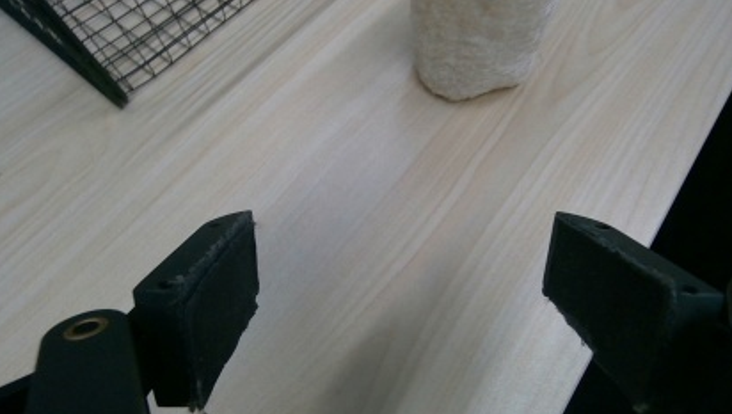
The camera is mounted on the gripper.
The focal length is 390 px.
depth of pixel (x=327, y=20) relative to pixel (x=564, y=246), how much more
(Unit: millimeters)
134
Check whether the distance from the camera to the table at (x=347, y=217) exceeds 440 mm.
no
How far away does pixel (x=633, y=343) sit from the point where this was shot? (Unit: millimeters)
70
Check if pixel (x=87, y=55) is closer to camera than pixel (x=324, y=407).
no
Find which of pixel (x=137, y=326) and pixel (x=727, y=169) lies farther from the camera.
pixel (x=727, y=169)
